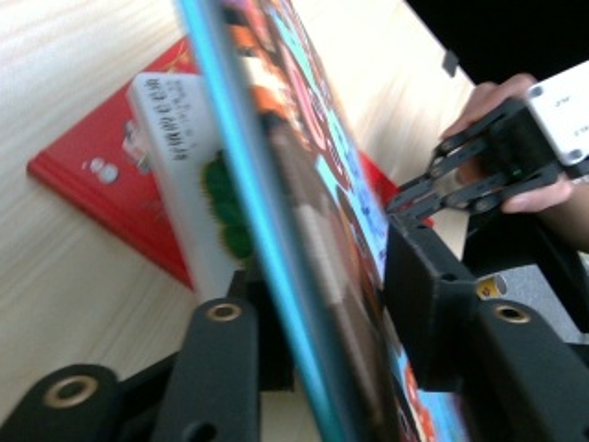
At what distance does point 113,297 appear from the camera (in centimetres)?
19.6

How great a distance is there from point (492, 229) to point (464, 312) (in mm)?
528

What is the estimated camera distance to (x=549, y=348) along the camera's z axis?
6.0 centimetres

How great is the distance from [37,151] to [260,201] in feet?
0.588

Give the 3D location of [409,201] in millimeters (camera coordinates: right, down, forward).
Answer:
(86, -15, 297)

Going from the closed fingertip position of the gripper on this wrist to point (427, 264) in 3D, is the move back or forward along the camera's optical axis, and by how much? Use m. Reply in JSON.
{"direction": "back", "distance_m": 0.034}

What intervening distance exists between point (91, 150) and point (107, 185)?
0.065 ft

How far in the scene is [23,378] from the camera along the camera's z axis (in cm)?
16.7

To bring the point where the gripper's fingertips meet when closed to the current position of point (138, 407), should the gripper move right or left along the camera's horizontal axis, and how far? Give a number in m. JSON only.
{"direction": "left", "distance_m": 0.037}

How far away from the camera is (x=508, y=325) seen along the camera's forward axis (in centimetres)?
6.6

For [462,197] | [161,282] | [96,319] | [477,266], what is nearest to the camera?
[96,319]

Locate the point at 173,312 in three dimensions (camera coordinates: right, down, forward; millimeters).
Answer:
(-63, 47, 210)

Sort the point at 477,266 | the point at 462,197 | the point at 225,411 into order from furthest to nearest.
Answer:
the point at 477,266, the point at 462,197, the point at 225,411

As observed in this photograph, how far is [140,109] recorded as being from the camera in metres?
0.185

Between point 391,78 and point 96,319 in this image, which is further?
point 391,78

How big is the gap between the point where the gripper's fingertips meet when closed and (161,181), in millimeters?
98

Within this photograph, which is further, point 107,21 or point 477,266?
point 477,266

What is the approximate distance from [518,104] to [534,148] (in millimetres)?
33

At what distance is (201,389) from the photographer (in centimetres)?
5.4

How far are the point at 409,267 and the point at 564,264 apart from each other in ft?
1.711

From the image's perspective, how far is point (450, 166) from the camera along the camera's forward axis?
0.298 metres

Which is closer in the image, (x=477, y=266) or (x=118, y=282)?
(x=118, y=282)

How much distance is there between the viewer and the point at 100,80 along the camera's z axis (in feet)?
0.756

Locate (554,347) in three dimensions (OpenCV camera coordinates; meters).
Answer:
(0.040, 0.020, 0.060)

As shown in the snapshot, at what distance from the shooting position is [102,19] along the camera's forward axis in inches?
9.63

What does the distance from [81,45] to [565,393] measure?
0.269 m

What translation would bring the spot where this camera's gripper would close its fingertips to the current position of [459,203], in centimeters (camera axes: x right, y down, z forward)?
(11.1, -2.1, 18.4)
